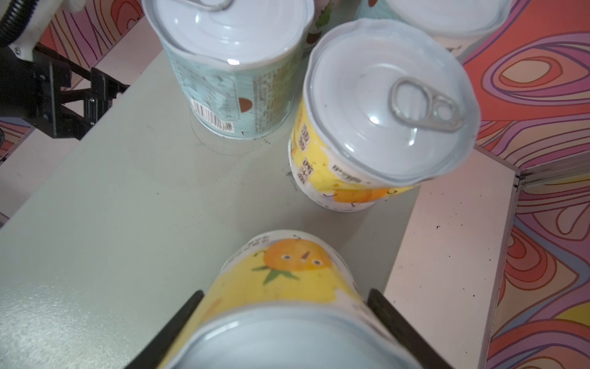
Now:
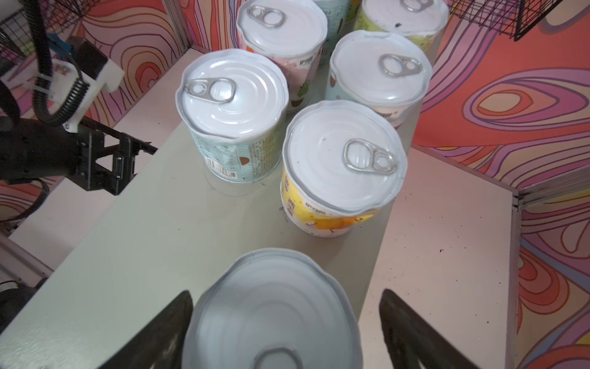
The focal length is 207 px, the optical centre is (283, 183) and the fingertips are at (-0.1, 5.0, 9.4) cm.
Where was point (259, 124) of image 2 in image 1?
[270, 46]
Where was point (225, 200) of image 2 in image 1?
[217, 159]
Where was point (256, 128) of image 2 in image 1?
[266, 51]
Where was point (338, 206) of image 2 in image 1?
[381, 172]
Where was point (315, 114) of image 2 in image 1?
[351, 38]
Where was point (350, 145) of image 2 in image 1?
[399, 86]
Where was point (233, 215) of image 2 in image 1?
[228, 179]
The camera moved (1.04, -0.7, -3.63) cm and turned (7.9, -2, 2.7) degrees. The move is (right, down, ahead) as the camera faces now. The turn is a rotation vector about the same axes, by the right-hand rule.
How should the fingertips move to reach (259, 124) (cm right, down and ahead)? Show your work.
In image 1: (270, 46)
Lens distortion: small
Corrected for the turn = (270, 46) rotated by (-7.9, 2, -2.7) degrees = (273, 85)
Shift in y = 85 - 124 = -39 px
Pixels from centre = 85 - 183 = -98 px
Depth = (focal length * move down - pixels from centre * move ahead) / shift = (207 * (-0.7) - (-98) * (-3.63)) / (-39) = (-144.9 - 355.74) / (-39) = -500.64 / (-39) = 12.8 cm
Right of the camera = (x - centre x) * depth / focal length = (259 - 283) * 12.8 / 207 = -1.5 cm
Down from the camera = (y - centre y) * depth / focal length = (124 - 183) * 12.8 / 207 = -3.6 cm
From the fingertips = (right, down, depth) - fingertips = (-1.5, -3.6, 12.8) - (-0.1, 5.0, 9.4) = (-1.4, -8.6, 3.4) cm
Between the fingers? no
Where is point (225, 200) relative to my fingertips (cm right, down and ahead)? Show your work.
In image 1: (217, 159)
Lens distortion: small
Corrected for the turn = (217, 159) rotated by (-7.9, 2, -2.7) degrees = (225, 191)
Shift in y = 191 - 200 = -9 px, too small to triangulate
Estimated depth: about 17.6 cm
Right of the camera = (x - centre x) * depth / focal length = (225 - 283) * 17.6 / 207 = -4.9 cm
Down from the camera = (y - centre y) * depth / focal length = (200 - 183) * 17.6 / 207 = 1.4 cm
From the fingertips = (right, down, depth) - fingertips = (-4.9, 1.4, 17.6) - (-0.1, 5.0, 9.4) = (-4.8, -3.6, 8.2) cm
Between the fingers? no
